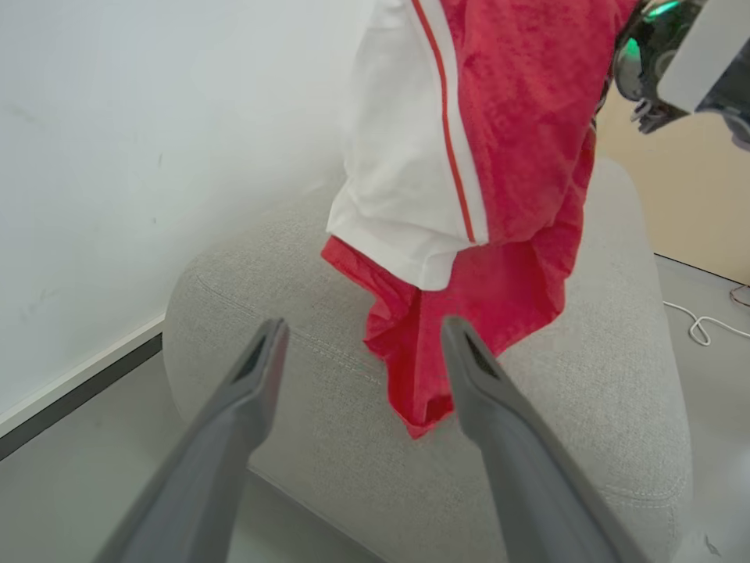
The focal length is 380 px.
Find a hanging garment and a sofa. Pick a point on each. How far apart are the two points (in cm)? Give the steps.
Hanging garment: pixel (481, 157), depth ≈ 20.4 cm
Sofa: pixel (598, 407), depth ≈ 32.1 cm
Gap across the image ≈ 21.9 cm
Depth gap = 32.1 - 20.4 = 11.7 cm
Total distance = √(gap across the image² + depth gap²) = √(21.9² + 11.7²) = 24.8 cm
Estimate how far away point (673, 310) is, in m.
1.124
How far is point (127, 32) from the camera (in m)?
0.467
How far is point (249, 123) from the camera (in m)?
0.713
